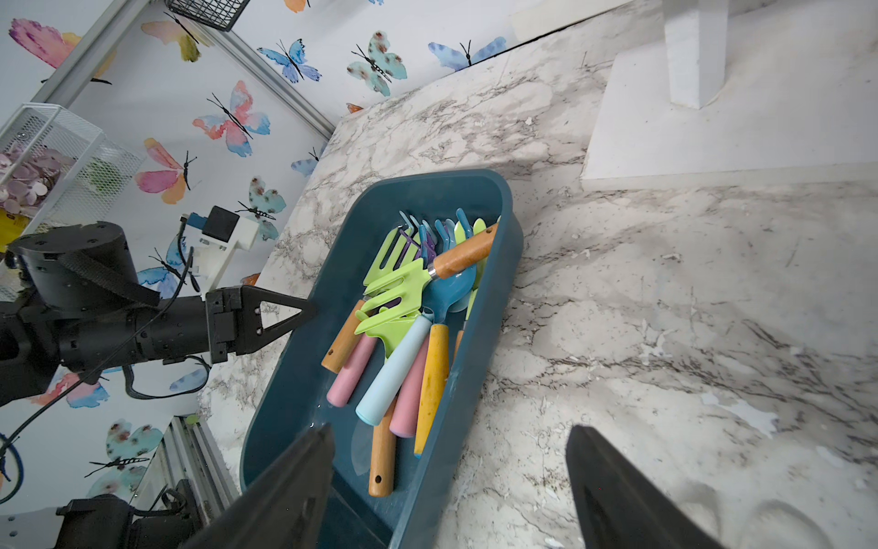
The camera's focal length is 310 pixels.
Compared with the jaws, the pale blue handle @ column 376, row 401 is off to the left.
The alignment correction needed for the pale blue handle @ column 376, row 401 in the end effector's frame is 5.8cm to the left and 12.7cm down.
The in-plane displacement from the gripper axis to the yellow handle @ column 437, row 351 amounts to 0.5cm to the left and 8.8cm down.
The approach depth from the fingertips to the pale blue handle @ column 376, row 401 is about 13.1cm.
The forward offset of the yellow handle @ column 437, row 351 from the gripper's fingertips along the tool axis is 14.7cm.
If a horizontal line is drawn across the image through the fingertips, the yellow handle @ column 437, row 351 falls above it.
